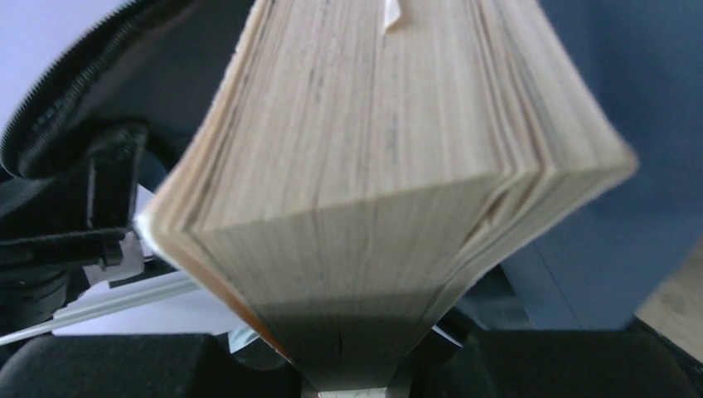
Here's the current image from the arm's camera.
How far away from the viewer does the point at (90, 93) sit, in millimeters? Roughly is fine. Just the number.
162

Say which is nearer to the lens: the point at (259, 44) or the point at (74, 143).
point at (259, 44)

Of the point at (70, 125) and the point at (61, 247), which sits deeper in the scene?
point at (61, 247)

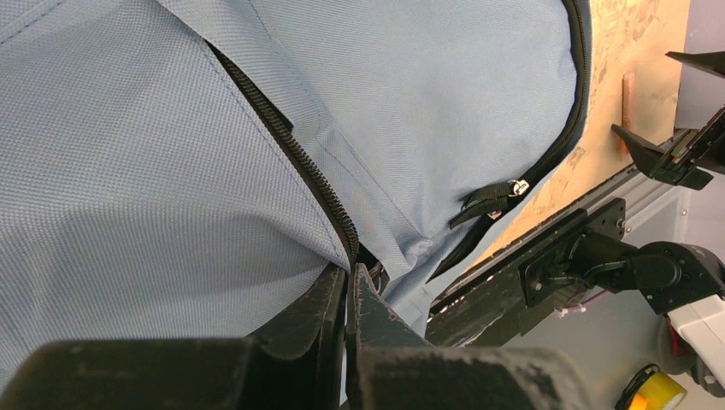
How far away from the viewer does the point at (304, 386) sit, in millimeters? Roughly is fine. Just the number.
49

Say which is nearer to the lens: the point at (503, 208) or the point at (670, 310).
point at (503, 208)

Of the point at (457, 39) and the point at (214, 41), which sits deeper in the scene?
point at (457, 39)

